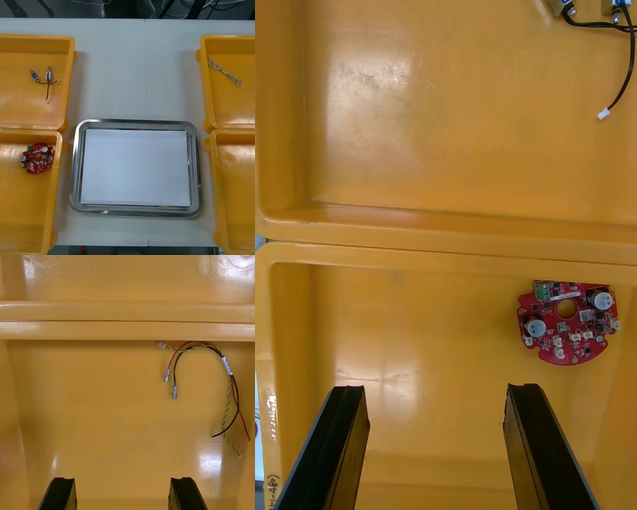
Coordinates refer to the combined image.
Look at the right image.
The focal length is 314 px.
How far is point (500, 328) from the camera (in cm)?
29.9
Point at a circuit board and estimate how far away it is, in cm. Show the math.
Location: (566, 320)
Opposite edges: (519, 321), (619, 327)
Apparent span = sqrt((619 - 519)^2 + (327 - 321)^2) = 100 px
Physical span ≈ 9.1 cm
Distance from the camera = focal length * physical span / apparent span = 314 * 9.1 / 100 = 28.6 cm
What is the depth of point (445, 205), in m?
0.272
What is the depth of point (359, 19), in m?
0.238
